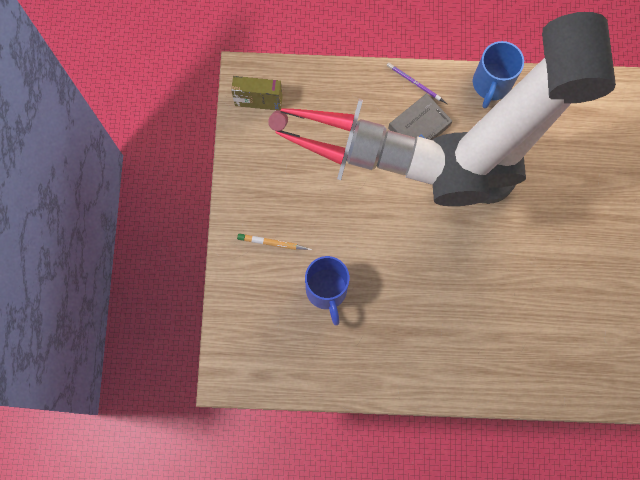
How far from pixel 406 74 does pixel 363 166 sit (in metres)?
0.413

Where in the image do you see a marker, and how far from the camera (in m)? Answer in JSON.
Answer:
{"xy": [271, 242], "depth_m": 1.452}

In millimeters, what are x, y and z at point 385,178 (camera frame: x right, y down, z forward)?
(117, -109, 1491)

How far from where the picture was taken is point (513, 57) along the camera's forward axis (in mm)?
1484

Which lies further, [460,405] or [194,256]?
[194,256]

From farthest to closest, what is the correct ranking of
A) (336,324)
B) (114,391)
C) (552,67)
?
(114,391) → (336,324) → (552,67)

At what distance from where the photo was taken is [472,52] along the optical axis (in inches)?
89.02

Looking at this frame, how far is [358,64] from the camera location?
1.541 meters

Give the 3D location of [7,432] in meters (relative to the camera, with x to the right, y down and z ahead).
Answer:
(-0.756, 0.465, 2.026)

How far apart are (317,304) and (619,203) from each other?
1.859 ft

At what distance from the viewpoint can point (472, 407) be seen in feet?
4.593

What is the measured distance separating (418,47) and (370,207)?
928mm

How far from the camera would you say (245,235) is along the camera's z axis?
1.455m

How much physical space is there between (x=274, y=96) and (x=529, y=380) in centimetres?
65.2

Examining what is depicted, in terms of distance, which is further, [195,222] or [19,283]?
[195,222]

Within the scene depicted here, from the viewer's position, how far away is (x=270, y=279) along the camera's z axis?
1.448m

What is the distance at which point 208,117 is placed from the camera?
7.266ft

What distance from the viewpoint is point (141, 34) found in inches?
89.31
